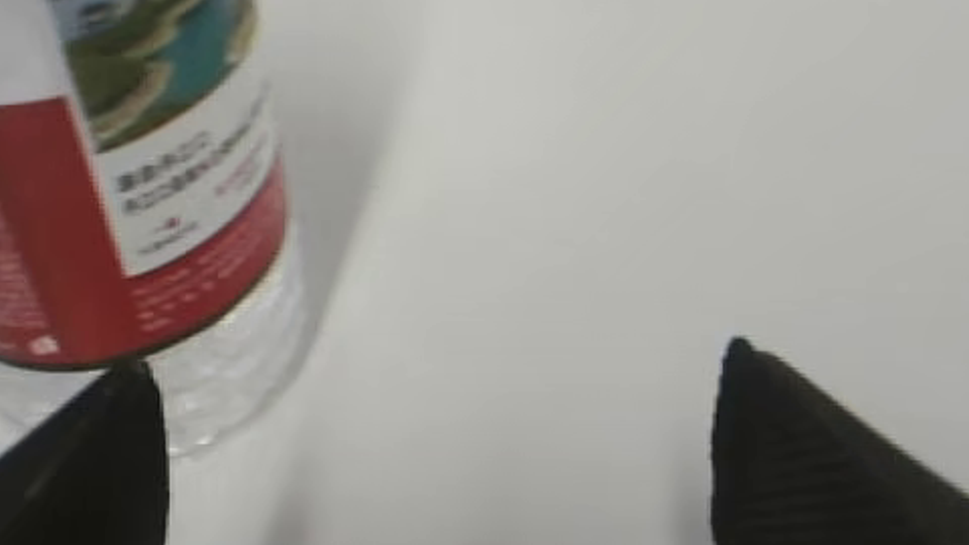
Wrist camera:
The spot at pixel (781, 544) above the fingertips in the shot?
No.

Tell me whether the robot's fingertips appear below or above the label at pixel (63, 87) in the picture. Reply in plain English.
The robot's fingertips appear below the label at pixel (63, 87) in the picture.

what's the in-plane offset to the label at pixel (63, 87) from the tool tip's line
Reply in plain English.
You'd go 4.8 cm to the left and 3.5 cm up.

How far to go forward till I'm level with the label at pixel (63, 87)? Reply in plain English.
Approximately 2.5 cm.

